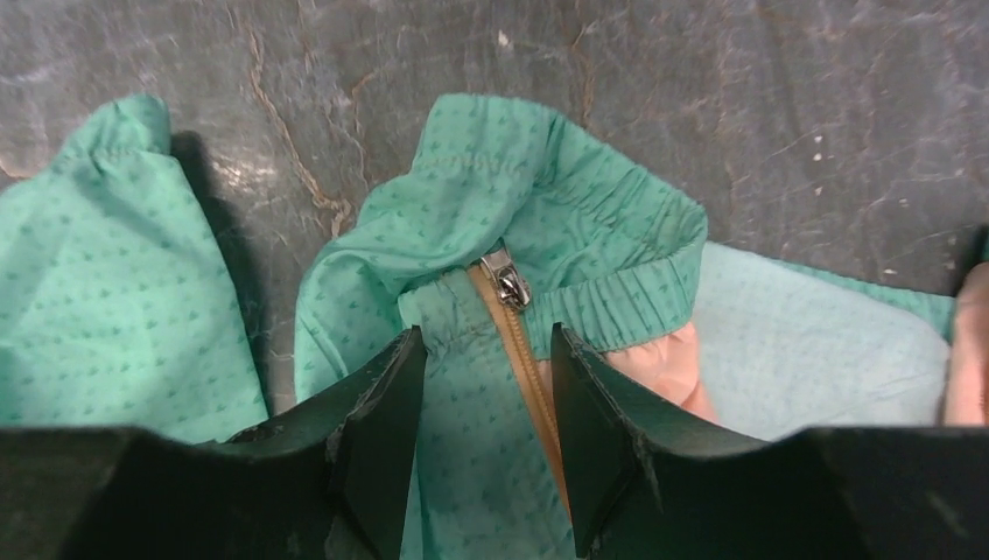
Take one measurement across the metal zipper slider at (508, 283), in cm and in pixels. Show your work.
Physical size ≈ 1.9 cm
Edges: (491, 253), (523, 309)
Size in the image = √((523 − 491)² + (309 − 253)²) = 64 px
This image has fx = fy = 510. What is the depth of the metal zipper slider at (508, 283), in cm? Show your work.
Depth = focal length × physical size / size in the image = 510 × 1.9 / 64 = 15.1 cm
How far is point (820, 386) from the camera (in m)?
0.187
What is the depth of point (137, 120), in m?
0.126
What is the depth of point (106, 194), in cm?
12.1
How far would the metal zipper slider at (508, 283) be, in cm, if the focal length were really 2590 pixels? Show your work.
Depth = focal length × physical size / size in the image = 2590 × 1.9 / 64 = 76.9 cm
